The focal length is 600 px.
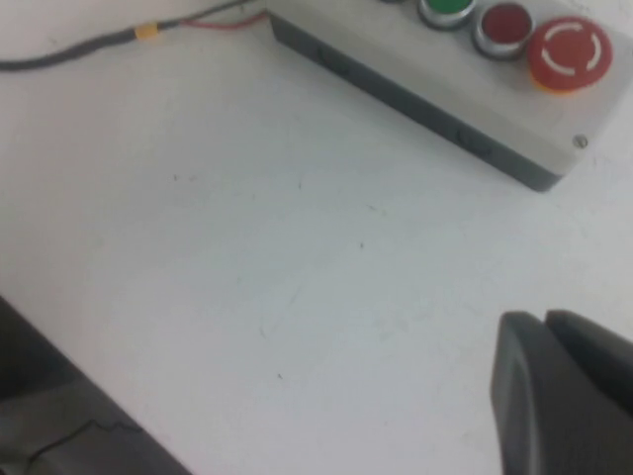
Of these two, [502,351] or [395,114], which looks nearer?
[502,351]

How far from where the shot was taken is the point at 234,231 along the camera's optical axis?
1.211 feet

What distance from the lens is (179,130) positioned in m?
0.389

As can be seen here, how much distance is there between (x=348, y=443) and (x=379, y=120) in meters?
0.196

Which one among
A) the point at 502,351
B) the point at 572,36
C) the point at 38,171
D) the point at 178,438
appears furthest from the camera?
the point at 38,171

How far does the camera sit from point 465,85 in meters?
0.306

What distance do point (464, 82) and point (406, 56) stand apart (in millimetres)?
33

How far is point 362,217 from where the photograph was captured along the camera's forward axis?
0.363m

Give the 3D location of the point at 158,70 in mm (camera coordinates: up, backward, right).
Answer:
(116, -400, -100)

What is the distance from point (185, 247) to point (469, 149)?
0.600ft

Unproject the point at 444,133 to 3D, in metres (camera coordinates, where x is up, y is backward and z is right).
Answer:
(0.067, -0.360, 0.082)

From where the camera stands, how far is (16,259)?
0.378 m

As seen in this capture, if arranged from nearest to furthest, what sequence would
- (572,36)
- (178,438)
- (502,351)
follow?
(502,351) → (572,36) → (178,438)

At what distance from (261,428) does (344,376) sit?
2.19 inches

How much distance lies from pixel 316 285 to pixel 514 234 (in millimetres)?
120

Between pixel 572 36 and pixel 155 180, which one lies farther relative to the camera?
pixel 155 180

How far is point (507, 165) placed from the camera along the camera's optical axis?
1.140 ft

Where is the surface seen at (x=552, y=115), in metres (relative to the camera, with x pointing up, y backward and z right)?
(0.064, -0.298, 0.121)

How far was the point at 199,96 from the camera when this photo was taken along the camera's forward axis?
393 mm

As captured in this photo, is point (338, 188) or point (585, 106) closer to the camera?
point (585, 106)

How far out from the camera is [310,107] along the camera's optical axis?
1.259 ft

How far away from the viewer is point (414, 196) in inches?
14.31

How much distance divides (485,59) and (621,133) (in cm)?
11.5
